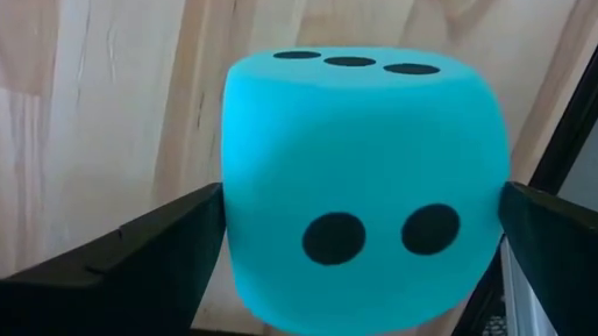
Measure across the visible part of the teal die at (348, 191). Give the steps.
Physical size ≈ 7.6 cm
Endpoints: (225, 191), (499, 191)
Apparent size = 499 − 225 = 274 px
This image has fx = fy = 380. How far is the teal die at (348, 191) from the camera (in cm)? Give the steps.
Depth = focal length × physical size ÷ apparent size = 380 × 7.6 ÷ 274 = 10.5 cm
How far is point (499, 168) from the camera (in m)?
0.106
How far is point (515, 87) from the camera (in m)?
0.177
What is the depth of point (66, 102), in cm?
15.0
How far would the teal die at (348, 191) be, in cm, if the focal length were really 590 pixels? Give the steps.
Depth = focal length × physical size ÷ apparent size = 590 × 7.6 ÷ 274 = 16.4 cm
